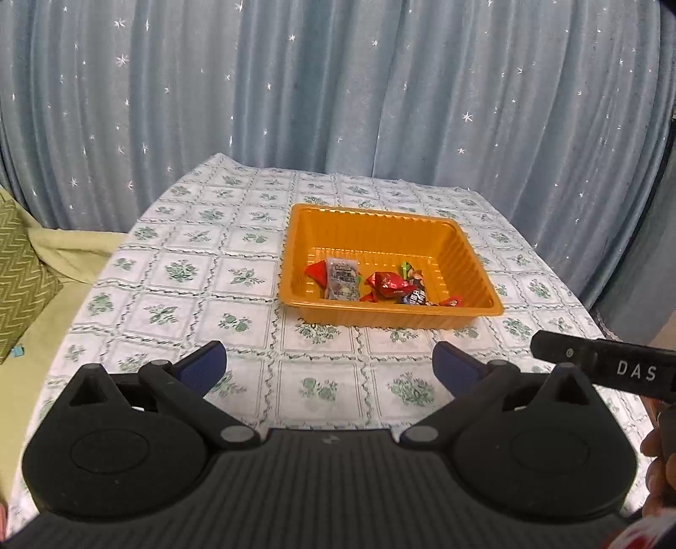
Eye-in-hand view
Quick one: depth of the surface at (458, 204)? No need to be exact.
around 745 mm
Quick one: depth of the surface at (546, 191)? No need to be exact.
around 869 mm
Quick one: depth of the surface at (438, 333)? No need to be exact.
around 394 mm
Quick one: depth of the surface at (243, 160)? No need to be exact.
around 824 mm
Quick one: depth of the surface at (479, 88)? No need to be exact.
around 691 mm
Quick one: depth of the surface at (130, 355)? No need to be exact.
around 301 mm
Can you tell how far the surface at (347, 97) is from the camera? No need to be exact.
around 708 mm
